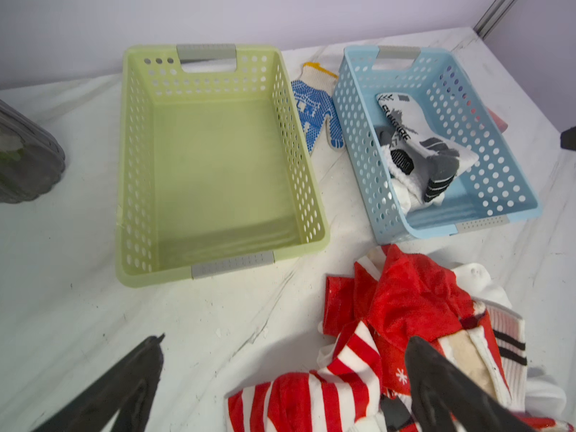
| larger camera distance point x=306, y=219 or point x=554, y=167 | point x=554, y=167 |
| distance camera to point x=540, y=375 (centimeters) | 33 |
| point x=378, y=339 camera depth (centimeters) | 26 |
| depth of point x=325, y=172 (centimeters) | 39 |
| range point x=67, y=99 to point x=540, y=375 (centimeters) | 77 |
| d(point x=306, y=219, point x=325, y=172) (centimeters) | 11 |
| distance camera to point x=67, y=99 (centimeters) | 37 |
